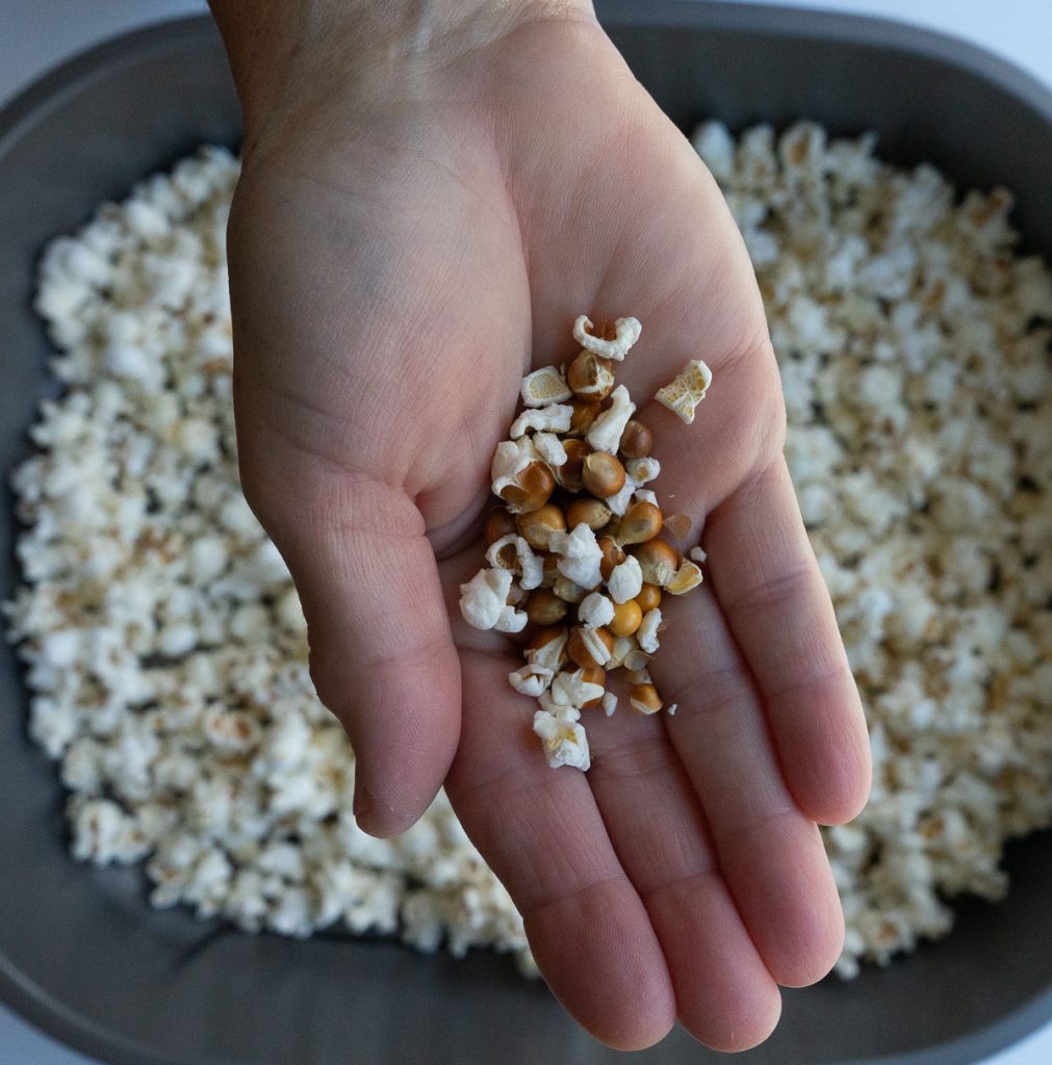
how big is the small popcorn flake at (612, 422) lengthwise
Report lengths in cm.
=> About 1.2 cm.
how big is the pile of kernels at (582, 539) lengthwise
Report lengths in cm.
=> About 7.6 cm.
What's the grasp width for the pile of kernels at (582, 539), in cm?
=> About 3.7 cm.
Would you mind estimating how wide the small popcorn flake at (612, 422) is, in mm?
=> About 5 mm.
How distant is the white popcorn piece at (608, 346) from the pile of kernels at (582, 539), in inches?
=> About 1.3 in.
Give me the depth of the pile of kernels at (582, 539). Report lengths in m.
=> About 0.291 m.
